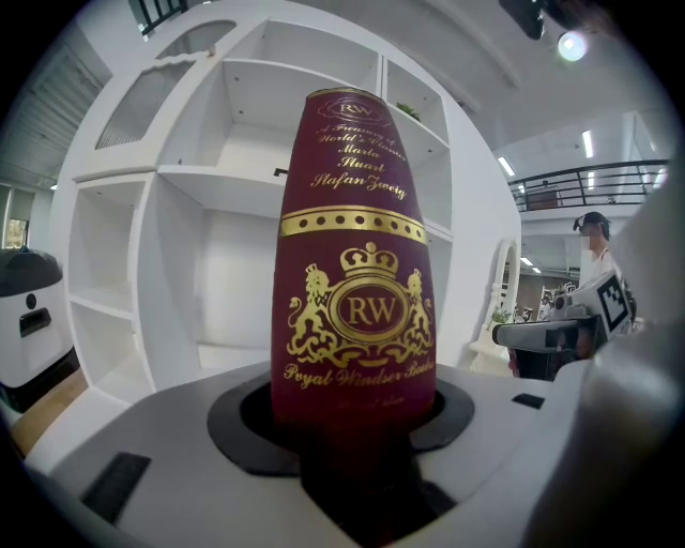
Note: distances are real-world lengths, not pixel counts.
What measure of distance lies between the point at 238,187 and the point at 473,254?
3.725 feet

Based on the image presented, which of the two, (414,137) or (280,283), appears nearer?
(280,283)

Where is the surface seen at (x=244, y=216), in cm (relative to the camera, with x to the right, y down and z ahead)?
(-30.6, -18.2, 44.1)

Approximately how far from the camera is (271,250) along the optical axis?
19.07 inches

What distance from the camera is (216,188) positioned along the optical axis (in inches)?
9.73

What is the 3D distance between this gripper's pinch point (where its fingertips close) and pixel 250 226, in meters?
0.496

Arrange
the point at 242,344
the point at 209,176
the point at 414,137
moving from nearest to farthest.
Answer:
1. the point at 209,176
2. the point at 414,137
3. the point at 242,344

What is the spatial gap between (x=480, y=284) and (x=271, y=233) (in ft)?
4.063

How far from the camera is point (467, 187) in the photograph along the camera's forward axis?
0.739 metres

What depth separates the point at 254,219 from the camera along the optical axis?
45.4cm

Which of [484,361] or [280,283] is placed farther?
[484,361]

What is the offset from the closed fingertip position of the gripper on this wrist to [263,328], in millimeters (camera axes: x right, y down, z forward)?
(-274, 125, 387)

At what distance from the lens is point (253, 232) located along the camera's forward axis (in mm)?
458

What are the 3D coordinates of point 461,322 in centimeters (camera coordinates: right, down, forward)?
(73.8, 29.6, 85.1)

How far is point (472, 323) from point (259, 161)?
57.15 inches

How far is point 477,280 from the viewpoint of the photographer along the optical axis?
0.879 m

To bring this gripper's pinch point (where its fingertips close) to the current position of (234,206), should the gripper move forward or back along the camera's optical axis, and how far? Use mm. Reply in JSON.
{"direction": "forward", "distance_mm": 242}

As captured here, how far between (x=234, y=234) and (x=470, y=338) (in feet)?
4.831

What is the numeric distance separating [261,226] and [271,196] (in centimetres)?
21.2

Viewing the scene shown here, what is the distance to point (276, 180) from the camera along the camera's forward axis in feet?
0.765

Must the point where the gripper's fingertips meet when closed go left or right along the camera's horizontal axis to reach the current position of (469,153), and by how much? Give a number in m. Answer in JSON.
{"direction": "right", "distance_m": 0.830}

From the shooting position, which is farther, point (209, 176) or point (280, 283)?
point (209, 176)

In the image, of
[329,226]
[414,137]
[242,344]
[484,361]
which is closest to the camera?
[329,226]

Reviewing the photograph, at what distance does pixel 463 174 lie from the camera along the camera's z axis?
0.721 metres

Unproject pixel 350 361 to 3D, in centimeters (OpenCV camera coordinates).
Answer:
(0.2, 2.7, 4.7)

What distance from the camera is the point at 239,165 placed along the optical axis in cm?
39.2
